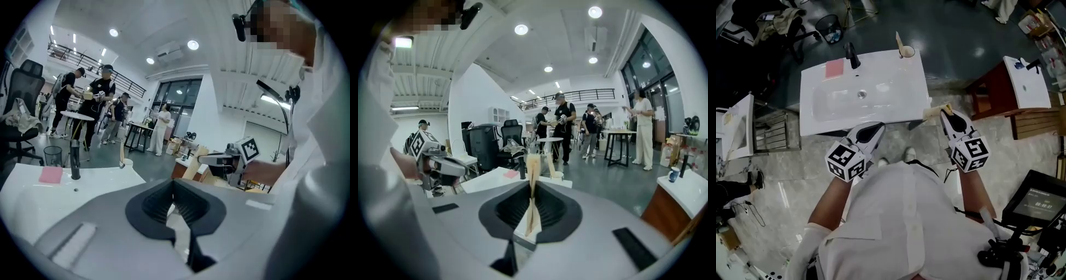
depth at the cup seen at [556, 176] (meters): 0.4
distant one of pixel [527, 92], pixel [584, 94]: pixel [527, 92]
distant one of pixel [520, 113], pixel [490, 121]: pixel [520, 113]
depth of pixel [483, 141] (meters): 1.5
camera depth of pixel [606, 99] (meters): 4.2
